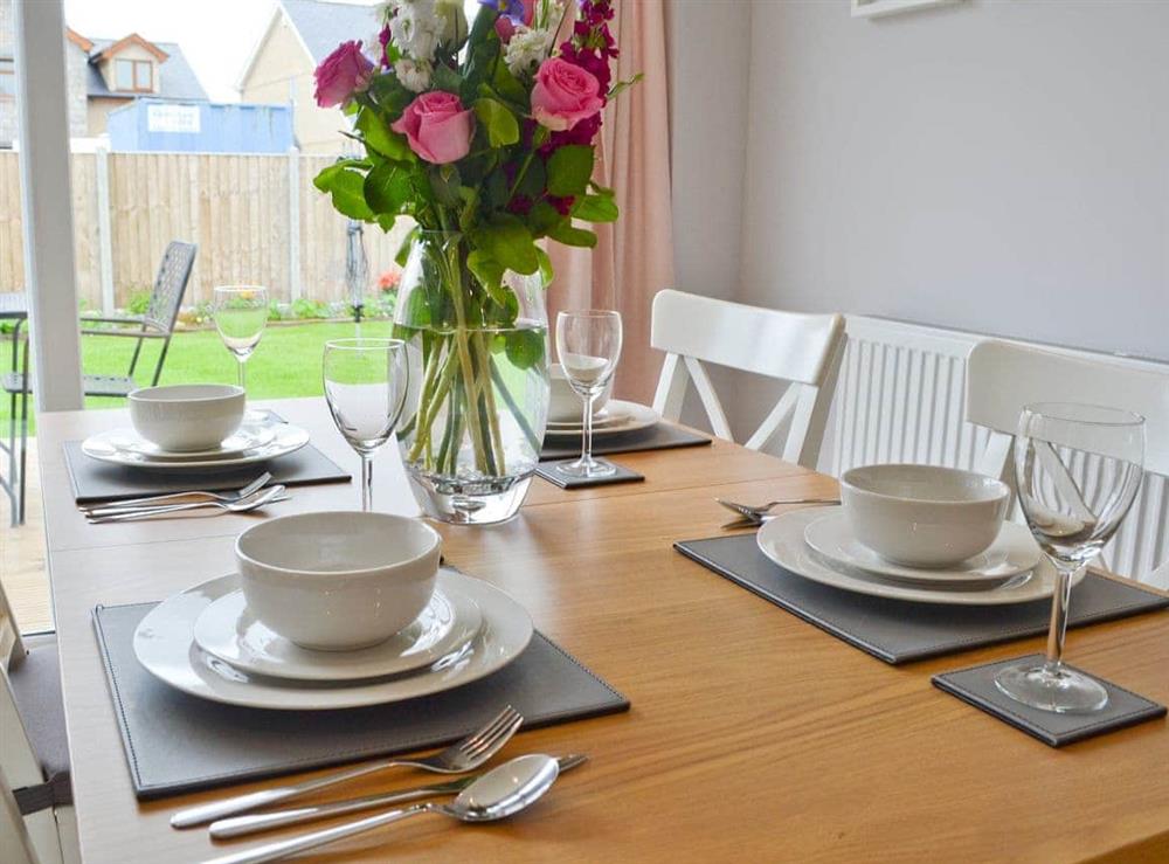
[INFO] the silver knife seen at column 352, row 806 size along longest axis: 8.6 inches
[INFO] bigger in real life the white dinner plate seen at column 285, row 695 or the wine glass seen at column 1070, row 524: the white dinner plate
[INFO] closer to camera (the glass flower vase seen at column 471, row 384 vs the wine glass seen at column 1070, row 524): the wine glass
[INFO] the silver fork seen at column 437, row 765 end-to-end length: 8.7 inches
